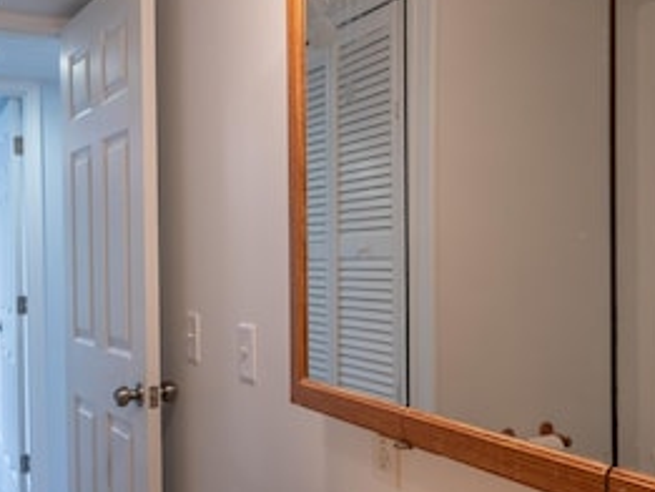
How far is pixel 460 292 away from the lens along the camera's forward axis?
110 centimetres

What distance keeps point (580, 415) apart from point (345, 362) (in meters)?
0.47

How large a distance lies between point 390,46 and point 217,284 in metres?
0.79

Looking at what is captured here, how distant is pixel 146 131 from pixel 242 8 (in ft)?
1.29

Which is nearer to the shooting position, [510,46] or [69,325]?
[510,46]

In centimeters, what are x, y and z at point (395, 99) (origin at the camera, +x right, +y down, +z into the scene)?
(10, -23, 121)

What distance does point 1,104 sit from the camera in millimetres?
3848

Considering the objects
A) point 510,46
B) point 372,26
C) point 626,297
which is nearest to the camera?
point 626,297

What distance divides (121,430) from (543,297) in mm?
1414

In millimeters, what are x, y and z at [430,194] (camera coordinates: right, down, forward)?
(151, -78, 1147)

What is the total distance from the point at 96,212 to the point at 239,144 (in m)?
0.72

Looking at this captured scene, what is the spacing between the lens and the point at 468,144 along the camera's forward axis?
109 cm

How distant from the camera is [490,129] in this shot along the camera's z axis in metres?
1.05

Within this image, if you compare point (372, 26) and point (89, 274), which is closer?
point (372, 26)

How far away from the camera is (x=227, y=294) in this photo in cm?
173

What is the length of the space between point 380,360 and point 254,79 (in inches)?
27.3

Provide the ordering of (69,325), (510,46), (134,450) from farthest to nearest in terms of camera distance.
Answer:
(69,325) → (134,450) → (510,46)

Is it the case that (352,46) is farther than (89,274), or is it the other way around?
(89,274)

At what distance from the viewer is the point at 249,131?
5.25 ft

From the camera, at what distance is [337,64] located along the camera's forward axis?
1.31 metres

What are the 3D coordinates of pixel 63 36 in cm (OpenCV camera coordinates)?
(-88, -70, 240)

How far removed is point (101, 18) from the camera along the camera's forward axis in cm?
209

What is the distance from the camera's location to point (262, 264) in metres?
1.57
